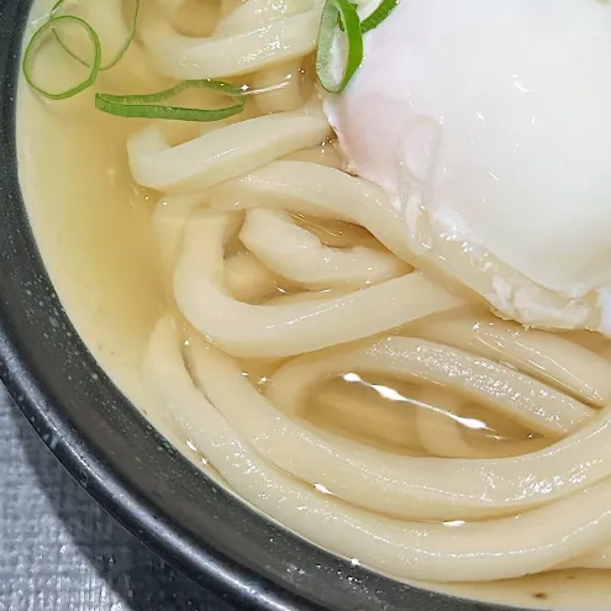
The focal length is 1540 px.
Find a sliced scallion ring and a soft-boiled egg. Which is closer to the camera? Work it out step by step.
Sliced scallion ring: at (173, 110), depth ~ 25.6 cm
Soft-boiled egg: at (530, 133), depth ~ 23.1 cm
Comparison: 23.1 < 25.6
Answer: soft-boiled egg
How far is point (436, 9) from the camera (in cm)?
24.0
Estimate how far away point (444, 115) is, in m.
0.237
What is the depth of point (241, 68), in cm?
25.5
